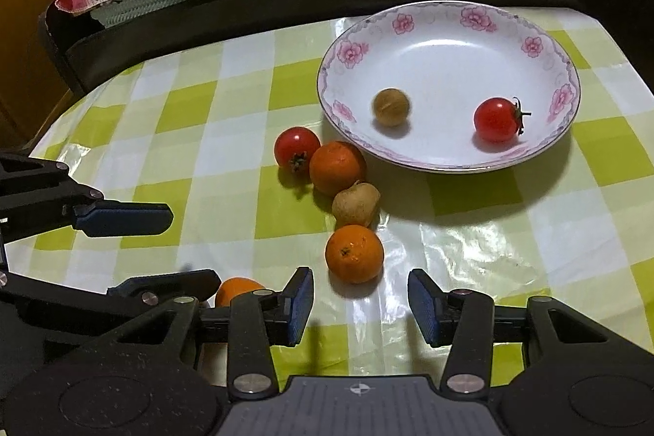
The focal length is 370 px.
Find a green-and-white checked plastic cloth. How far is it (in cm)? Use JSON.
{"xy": [605, 235], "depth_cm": 18.3}
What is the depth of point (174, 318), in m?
0.075
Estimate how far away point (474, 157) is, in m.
0.219
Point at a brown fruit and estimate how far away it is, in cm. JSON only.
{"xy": [356, 204], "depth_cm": 19.8}
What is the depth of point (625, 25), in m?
0.307
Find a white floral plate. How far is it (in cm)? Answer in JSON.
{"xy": [458, 14], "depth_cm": 28.3}
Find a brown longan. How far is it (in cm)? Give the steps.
Pixel: (390, 108)
Edges: (390, 88), (390, 128)
Span in pixels = 128 - 88 = 40 px
Physical span: about 2.6 cm
Distance = focal length * physical span / span in pixels = 370 * 2.6 / 40 = 24.1 cm
